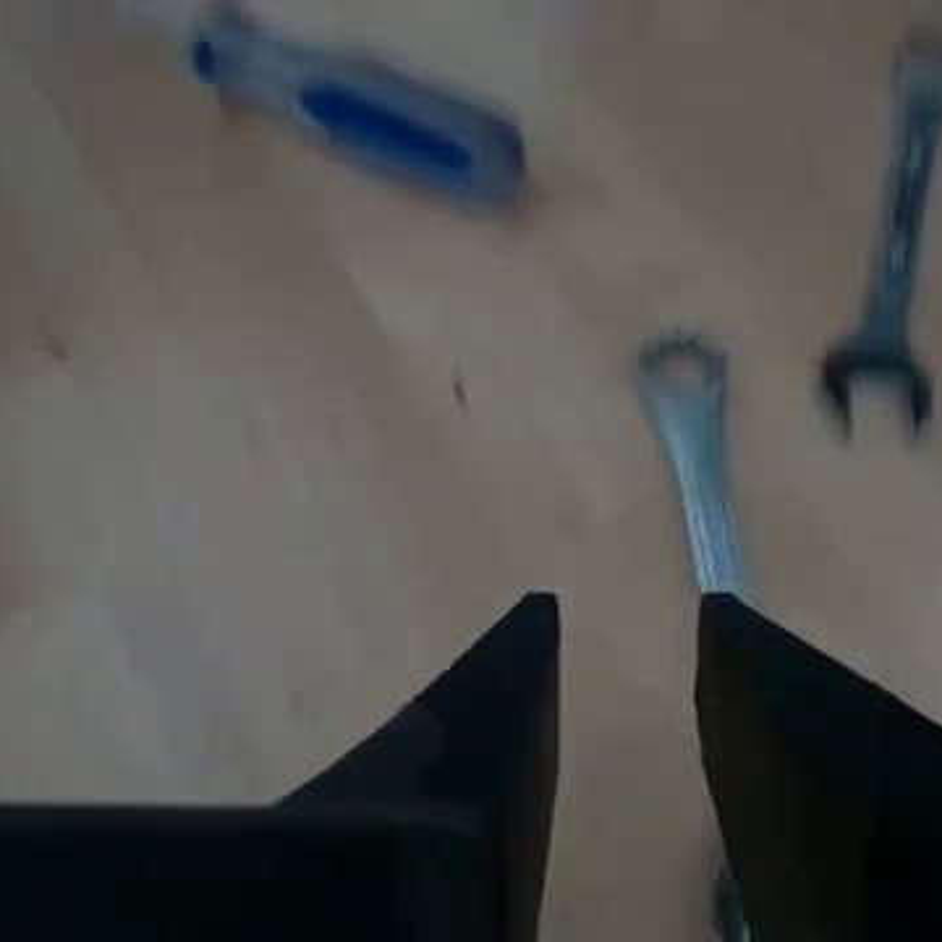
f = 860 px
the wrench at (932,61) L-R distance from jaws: 0.106 meters to the right.
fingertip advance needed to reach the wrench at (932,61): 0.187 meters.
